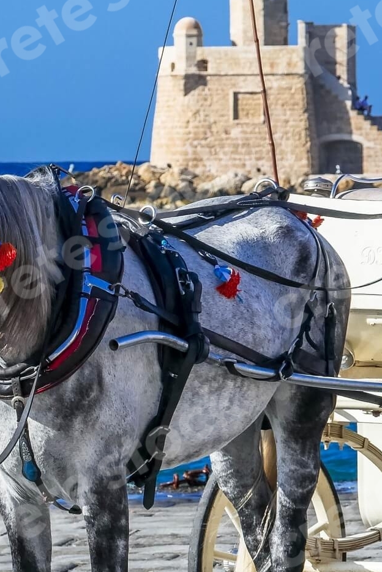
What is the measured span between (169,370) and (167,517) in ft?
28.7

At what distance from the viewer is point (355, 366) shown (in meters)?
12.3

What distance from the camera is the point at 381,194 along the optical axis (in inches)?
501

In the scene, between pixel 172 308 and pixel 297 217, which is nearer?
pixel 172 308

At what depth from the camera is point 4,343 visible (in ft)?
28.6

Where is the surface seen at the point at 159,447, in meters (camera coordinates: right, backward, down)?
(-0.09, -9.40, 0.47)

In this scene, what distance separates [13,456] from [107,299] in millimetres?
521

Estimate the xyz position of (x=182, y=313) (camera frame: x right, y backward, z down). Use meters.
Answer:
(-0.03, -9.53, 0.08)

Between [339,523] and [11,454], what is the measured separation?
10.0 ft

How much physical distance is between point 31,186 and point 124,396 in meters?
0.65

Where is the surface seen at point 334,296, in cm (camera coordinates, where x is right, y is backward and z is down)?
(49, -1110, 3)

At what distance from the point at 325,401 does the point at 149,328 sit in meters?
1.62

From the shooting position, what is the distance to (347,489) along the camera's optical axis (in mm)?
20418

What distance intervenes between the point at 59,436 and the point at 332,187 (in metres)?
4.24

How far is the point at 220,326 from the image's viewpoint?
10.0m

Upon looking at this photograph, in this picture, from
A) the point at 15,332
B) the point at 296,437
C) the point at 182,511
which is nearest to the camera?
the point at 15,332

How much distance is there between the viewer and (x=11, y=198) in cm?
872

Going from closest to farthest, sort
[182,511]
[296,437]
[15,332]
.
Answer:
[15,332] → [296,437] → [182,511]

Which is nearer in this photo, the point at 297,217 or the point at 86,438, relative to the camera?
the point at 86,438

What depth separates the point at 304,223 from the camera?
36.8 ft

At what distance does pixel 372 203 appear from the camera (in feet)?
39.1

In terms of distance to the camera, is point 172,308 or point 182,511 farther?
point 182,511

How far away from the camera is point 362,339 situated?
11.8m
